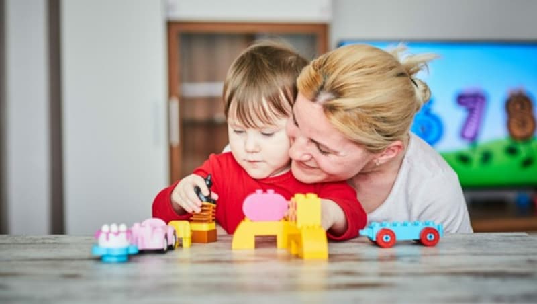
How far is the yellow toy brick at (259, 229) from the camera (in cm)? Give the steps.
Edges: (232, 235), (286, 233)
Physical span ≈ 9.3 cm
Apparent span = √((286 - 232)² + (235 - 233)²) = 54 px
Focal length ≈ 620 px
Depth = focal length · physical span / apparent span = 620 · 9.3 / 54 = 106.8 cm
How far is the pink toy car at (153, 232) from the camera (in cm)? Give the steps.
Edges: (131, 235), (176, 235)
Physical span ≈ 7.1 cm
Apparent span = 176 - 131 = 45 px
Depth = focal length · physical span / apparent span = 620 · 7.1 / 45 = 97.8 cm
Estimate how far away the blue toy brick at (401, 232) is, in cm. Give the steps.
Edges: (359, 231), (444, 230)
Physical span ≈ 14.7 cm
Apparent span = √((444 - 359)² + (231 - 230)²) = 85 px
Depth = focal length · physical span / apparent span = 620 · 14.7 / 85 = 107.2 cm
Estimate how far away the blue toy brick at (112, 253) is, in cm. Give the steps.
Edges: (91, 252), (138, 252)
Physical span ≈ 7.0 cm
Apparent span = 138 - 91 = 47 px
Depth = focal length · physical span / apparent span = 620 · 7.0 / 47 = 92.3 cm
